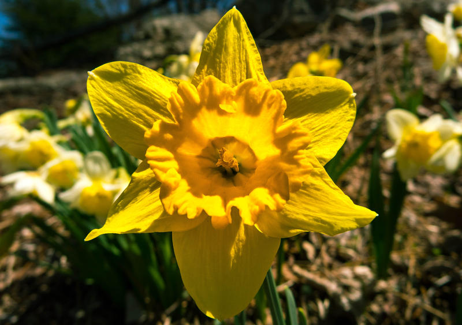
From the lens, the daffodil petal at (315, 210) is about 11.8 centimetres away.
